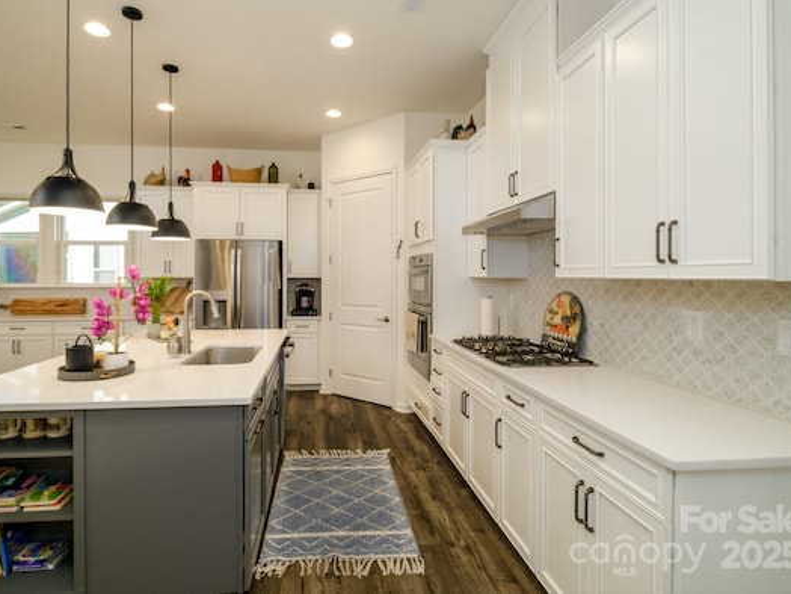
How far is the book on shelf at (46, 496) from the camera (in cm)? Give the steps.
Opposite edges: (20, 504), (72, 493)
Real size ≈ 21.1 cm
Size in the image = √((72 - 20)² + (504 - 493)²) = 53 px
Focal length ≈ 430 px
Distance = focal length × real size / size in the image = 430 × 21.1 / 53 = 171.2 cm
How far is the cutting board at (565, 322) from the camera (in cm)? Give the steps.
Opposite edges: (563, 291), (563, 351)
Real size ≈ 36.0 cm
Size in the image = 351 - 291 = 60 px
Distance = focal length × real size / size in the image = 430 × 36.0 / 60 = 258.0 cm
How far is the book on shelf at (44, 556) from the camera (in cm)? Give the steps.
Opposite edges: (11, 556), (69, 553)
Real size ≈ 23.4 cm
Size in the image = √((69 - 11)² + (556 - 553)²) = 58 px
Distance = focal length × real size / size in the image = 430 × 23.4 / 58 = 173.5 cm
